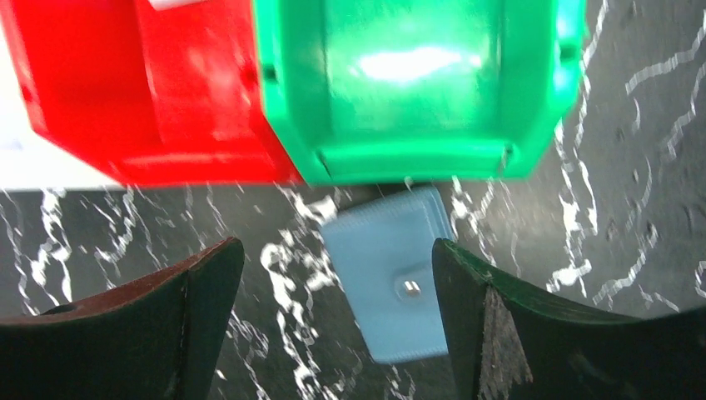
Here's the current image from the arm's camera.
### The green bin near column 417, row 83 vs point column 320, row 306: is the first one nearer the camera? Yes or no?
yes

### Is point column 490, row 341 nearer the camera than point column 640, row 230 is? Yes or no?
yes

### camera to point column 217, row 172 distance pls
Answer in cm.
20

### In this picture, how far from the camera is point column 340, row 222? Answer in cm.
23

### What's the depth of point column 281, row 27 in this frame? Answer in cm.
14

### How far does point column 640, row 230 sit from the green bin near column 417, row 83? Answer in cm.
16

